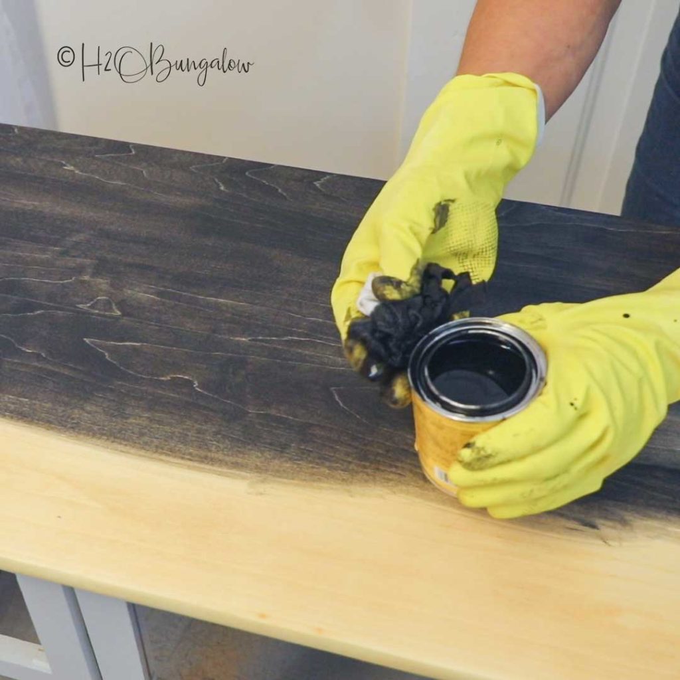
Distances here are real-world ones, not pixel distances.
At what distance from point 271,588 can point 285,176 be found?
554 millimetres

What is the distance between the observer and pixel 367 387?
0.74 m

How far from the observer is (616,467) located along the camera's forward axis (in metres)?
0.65

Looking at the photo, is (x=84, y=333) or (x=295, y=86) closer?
(x=84, y=333)

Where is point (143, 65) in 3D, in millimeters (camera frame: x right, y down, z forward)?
(-426, -596, 1701)

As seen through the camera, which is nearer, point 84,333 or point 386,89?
point 84,333

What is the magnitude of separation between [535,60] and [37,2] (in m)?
1.22

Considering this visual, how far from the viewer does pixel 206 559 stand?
615mm

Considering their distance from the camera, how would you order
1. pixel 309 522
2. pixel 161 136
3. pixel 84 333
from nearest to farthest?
pixel 309 522 < pixel 84 333 < pixel 161 136

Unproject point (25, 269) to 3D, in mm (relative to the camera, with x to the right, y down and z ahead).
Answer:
(-345, -78, 861)

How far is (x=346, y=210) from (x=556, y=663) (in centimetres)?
56

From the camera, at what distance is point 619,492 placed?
0.67m

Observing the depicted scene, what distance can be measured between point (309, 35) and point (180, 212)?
0.81 metres

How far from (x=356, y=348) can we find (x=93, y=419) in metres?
0.26

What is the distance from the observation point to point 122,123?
1.82 meters

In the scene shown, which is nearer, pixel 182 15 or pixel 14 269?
pixel 14 269

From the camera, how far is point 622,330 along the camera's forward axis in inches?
26.0

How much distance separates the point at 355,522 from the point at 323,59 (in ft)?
4.00

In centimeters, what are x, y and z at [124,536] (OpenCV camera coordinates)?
(-17, 16, 63)

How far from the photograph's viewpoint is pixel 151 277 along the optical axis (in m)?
0.85

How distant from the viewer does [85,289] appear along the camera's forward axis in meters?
0.84

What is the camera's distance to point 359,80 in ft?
5.37

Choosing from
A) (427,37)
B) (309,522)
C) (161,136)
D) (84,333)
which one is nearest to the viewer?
(309,522)
